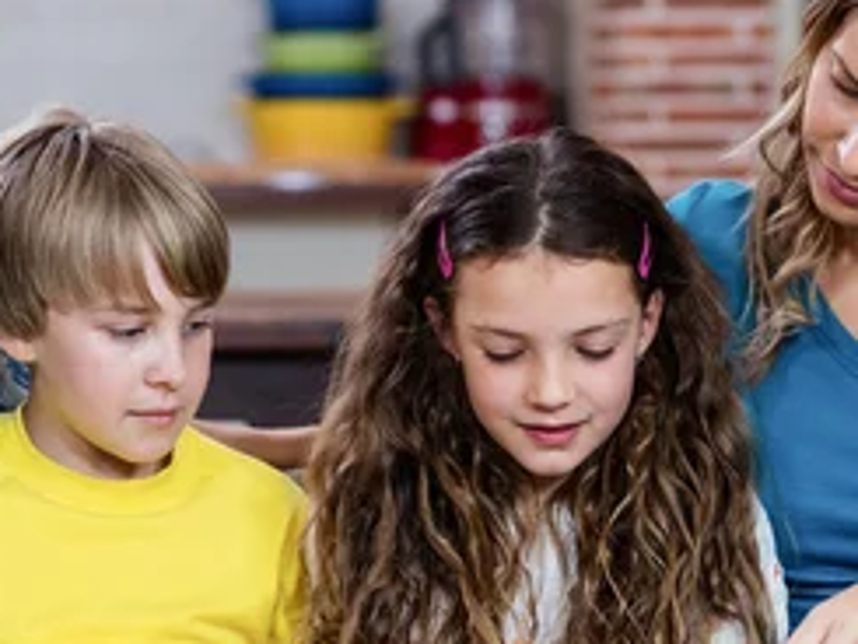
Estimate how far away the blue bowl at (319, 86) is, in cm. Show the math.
Endpoints: (247, 86), (391, 85)
Actual size ≈ 36.2 cm
Apparent size = √((391 - 247)² + (86 - 85)²) = 144 px
Focal length ≈ 3000 px
Distance = focal length × actual size / apparent size = 3000 × 36.2 / 144 = 754.2 cm
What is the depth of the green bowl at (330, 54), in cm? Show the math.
Endpoints: (260, 53), (385, 51)
Actual size ≈ 31.2 cm
Apparent size = √((385 - 260)² + (53 - 51)²) = 125 px
Distance = focal length × actual size / apparent size = 3000 × 31.2 / 125 = 748.8 cm
